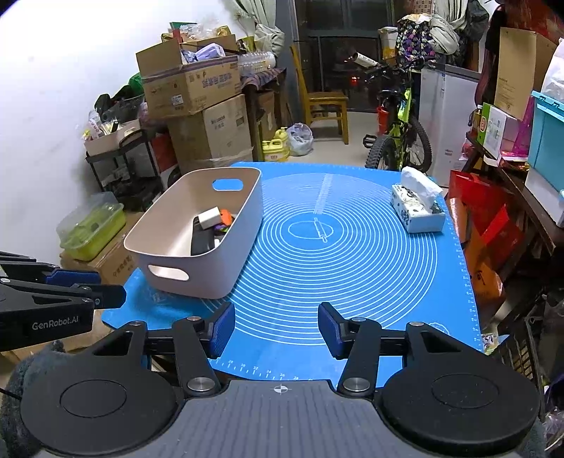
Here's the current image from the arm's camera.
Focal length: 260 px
How far back from the lens is the tissue box @ (417, 209)? Use meters. -> Roughly 0.514 m.
Which is the far one, the spot at pixel (130, 121) or the bin @ (231, 260)? -> The spot at pixel (130, 121).
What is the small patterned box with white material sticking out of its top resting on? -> The blue mat
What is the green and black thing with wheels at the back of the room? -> Bicycle
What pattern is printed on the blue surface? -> It has thin white concentric circles.
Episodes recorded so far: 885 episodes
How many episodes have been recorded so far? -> 885 episodes
